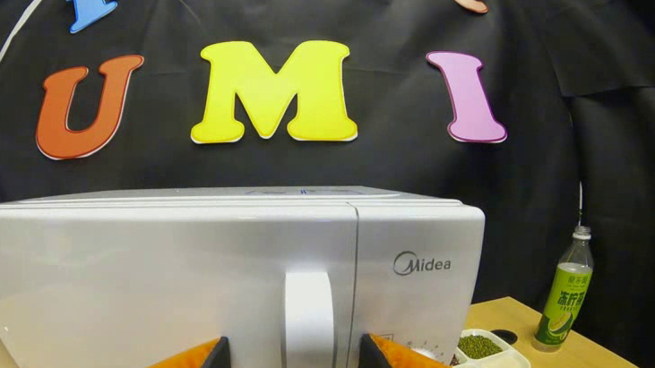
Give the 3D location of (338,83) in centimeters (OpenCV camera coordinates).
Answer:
(2.6, -23.7, 56.3)

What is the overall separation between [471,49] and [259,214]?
76.4 centimetres

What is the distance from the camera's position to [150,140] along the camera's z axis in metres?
0.48

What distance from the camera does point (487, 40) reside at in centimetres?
60.8

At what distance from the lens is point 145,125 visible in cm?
48.5

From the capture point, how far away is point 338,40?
1.902 feet

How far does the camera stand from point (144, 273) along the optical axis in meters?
0.11

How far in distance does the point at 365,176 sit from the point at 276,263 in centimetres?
43.9

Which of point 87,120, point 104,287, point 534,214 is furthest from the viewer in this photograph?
point 534,214

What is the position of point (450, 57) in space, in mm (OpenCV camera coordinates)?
(302, -357, 593)

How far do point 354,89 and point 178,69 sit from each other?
0.37 m

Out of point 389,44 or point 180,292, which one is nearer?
point 180,292

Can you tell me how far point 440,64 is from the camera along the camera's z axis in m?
0.59

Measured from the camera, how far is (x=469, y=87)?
0.58 metres

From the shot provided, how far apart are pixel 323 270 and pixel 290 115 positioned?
0.47m

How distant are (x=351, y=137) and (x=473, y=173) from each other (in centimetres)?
27.8

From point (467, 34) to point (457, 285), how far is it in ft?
2.56

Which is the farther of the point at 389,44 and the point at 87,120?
the point at 389,44

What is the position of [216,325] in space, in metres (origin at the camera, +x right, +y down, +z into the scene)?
(-0.052, 0.075, 0.112)

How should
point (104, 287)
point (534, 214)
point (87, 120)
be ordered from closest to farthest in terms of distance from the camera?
1. point (104, 287)
2. point (87, 120)
3. point (534, 214)

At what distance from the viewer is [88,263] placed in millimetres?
101

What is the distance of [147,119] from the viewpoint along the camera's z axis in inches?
19.18

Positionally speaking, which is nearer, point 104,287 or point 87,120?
point 104,287
